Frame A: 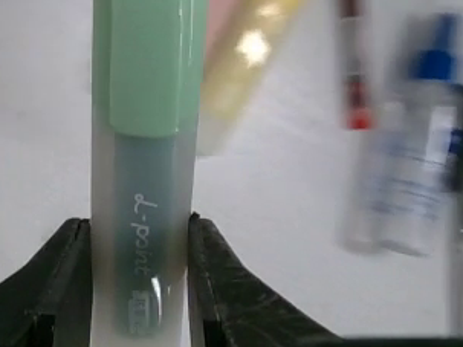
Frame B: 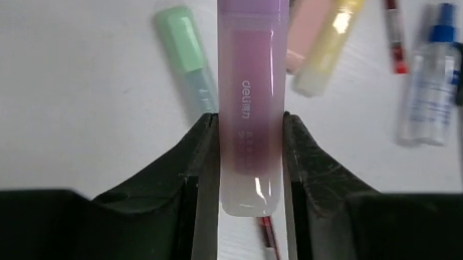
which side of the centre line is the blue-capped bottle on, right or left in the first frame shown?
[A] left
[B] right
[B]
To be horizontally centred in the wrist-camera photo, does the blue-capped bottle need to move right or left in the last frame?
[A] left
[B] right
[A]
